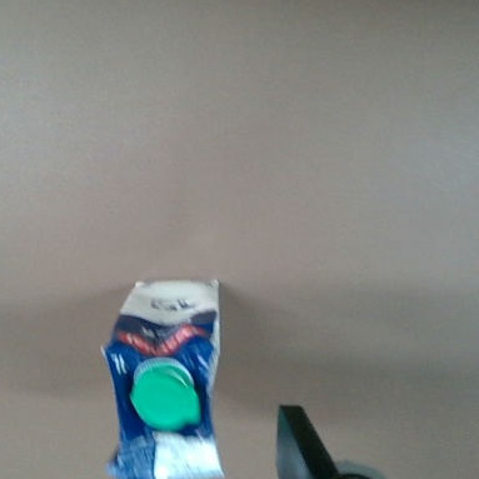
Operator: Distance of the green cap at (164, 398) from the gripper fingertips?
A. 1.4 cm
B. 4.6 cm
C. 2.5 cm
D. 8.4 cm
Robot: D. 8.4 cm
